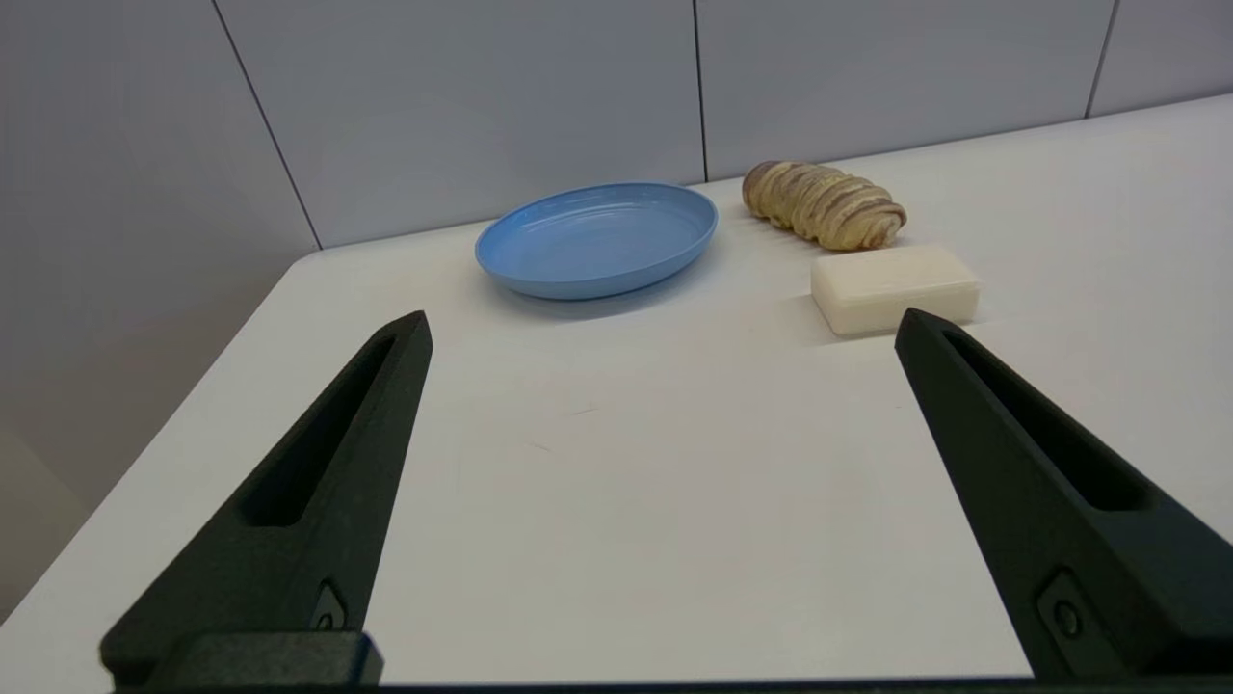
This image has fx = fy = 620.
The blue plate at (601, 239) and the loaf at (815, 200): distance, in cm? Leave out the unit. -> 18.3
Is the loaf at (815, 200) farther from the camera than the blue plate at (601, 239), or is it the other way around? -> blue plate
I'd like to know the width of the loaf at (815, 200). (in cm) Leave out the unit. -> 5.9
